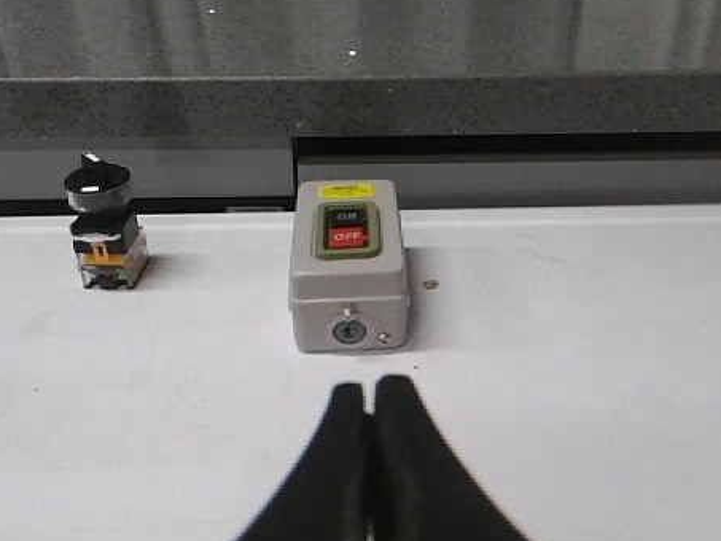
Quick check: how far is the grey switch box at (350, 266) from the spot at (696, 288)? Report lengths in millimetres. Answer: 203
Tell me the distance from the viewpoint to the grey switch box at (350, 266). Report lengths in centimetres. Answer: 37.6
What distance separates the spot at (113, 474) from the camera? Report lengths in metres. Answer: 0.335
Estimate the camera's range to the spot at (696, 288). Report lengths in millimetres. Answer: 439
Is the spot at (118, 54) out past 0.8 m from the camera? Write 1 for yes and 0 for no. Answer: 0
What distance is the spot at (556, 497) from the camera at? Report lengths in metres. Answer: 0.319
